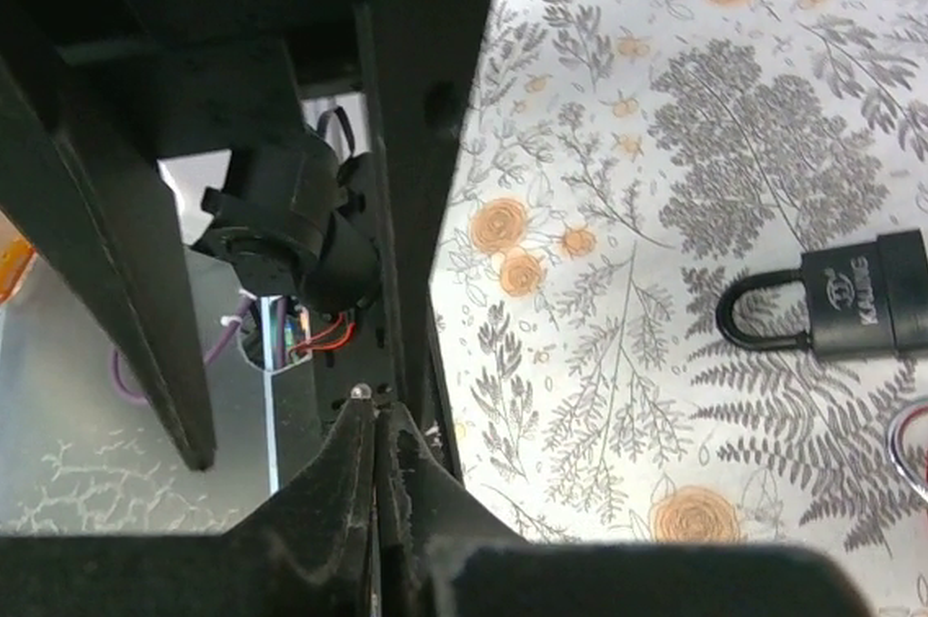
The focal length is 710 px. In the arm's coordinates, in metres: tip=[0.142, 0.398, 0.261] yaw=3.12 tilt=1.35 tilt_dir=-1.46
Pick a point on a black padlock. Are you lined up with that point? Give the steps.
Black padlock: pixel (858, 294)
Where the gripper would land if lowered vertically: (643, 553)
Error right in the image ≈ 0.115 m
Error up in the image ≈ 0.100 m
Image right, in the arm's axes = (cos(yaw), sin(yaw)) = (cos(3.12), sin(3.12)) = (-1.000, 0.022)
Image up, in the arm's axes = (-sin(yaw), cos(yaw)) = (-0.022, -1.000)
Move = error right × image right + error up × image up = 0.115 × (-1.000, 0.022) + 0.100 × (-0.022, -1.000) = (-0.117, -0.097) m
Goal = tip + move = (0.142, 0.398) + (-0.117, -0.097) = (0.025, 0.301) m
Length of the move = √((-0.117)² + (-0.097)²) = 0.152 m
Lined up (within 0.02 m)? 0.152 ≥ 0.02, so no
